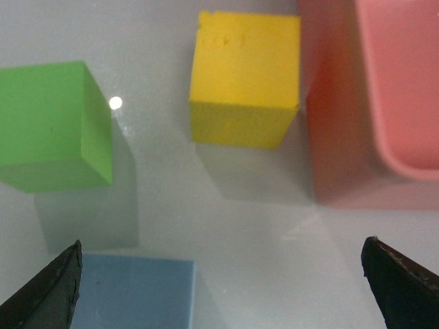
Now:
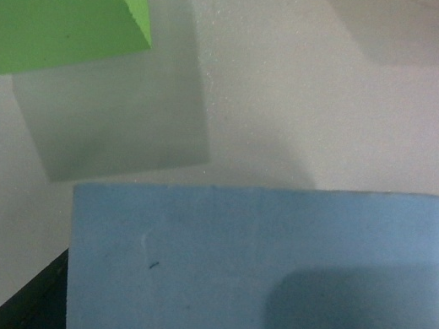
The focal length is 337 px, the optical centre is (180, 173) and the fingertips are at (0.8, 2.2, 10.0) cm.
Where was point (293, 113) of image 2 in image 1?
[183, 221]
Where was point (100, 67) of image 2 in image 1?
[83, 191]
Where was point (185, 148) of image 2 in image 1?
[126, 237]
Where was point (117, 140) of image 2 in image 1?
[89, 231]
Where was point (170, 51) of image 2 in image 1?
[122, 186]
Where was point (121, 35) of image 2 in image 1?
[95, 181]
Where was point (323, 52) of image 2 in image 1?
[200, 192]
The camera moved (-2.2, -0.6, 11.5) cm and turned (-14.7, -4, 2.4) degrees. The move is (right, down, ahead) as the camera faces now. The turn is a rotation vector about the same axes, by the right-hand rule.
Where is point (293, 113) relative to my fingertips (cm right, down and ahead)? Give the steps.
Same point in image 1: (183, 221)
Lens distortion: small
Without the rotation = (183, 221) rotated by (14.7, 4, -2.4) degrees = (207, 133)
Parallax in x = 207 - 293 = -86 px
Pixels from centre = 207 - 180 = 27 px
Depth = (focal length × move right - pixels from centre × move ahead) / parallax = (337 × (-2.2) - 27 × 11.5) / (-86) = (-741.4 - 310.5) / (-86) = -1051.9 / (-86) = 12.2 cm
Right of the camera = (x - centre x) × depth / focal length = (293 - 180) × 12.2 / 337 = 4.1 cm
Down from the camera = (y - centre y) × depth / focal length = (113 - 173) × 12.2 / 337 = -2.2 cm
Offset = (right, down, depth) - fingertips = (4.1, -2.2, 12.2) - (0.8, 2.2, 10.0) = (3.3, -4.4, 2.2) cm
If I closed now, would that point be between the fingertips? no
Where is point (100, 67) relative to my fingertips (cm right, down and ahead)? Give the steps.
Same point in image 1: (83, 191)
Lens distortion: small
Without the rotation = (83, 191) rotated by (14.7, 4, -2.4) degrees = (106, 108)
Parallax in y = 108 - 67 = 41 px
Pixels from centre = 108 - 173 = -65 px
Depth = (focal length × move down - pixels from centre × move ahead) / parallax = (337 × (-0.6) - (-65) × 11.5) / 41 = (-202.2 - (-747.5)) / 41 = 545.3 / 41 = 13.3 cm
Right of the camera = (x - centre x) × depth / focal length = (100 - 180) × 13.3 / 337 = -3.2 cm
Down from the camera = (y - centre y) × depth / focal length = (67 - 173) × 13.3 / 337 = -4.2 cm
Offset = (right, down, depth) - fingertips = (-3.2, -4.2, 13.3) - (0.8, 2.2, 10.0) = (-4.0, -6.4, 3.3) cm
If I closed now, would that point be between the fingertips? no
